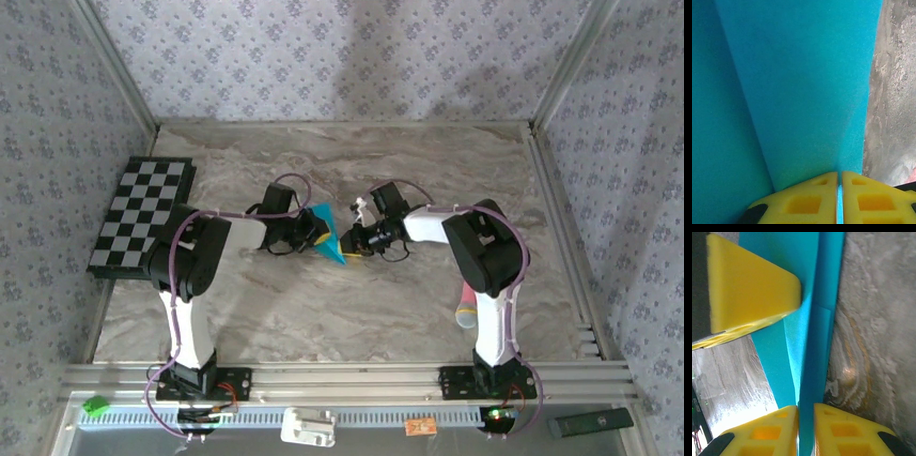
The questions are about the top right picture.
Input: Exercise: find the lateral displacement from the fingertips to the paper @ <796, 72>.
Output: left: 1.3cm
